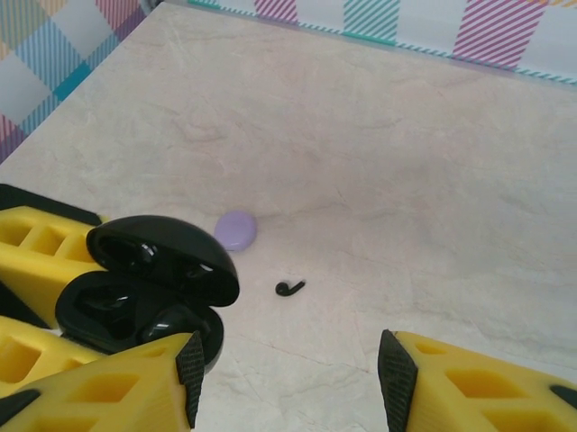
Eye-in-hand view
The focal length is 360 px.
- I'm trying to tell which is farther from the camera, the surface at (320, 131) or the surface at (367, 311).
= surface at (320, 131)
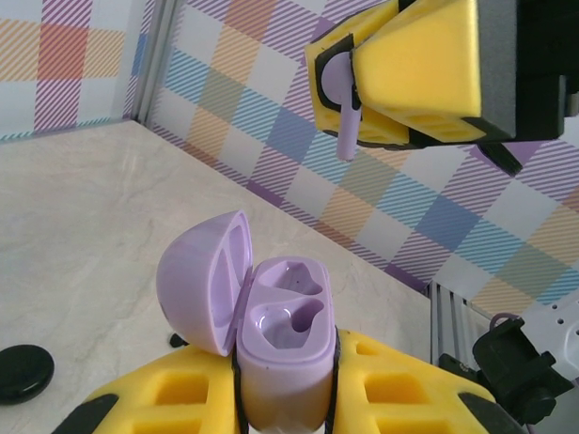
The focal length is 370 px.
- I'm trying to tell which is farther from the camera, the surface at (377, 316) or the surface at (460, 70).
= surface at (377, 316)
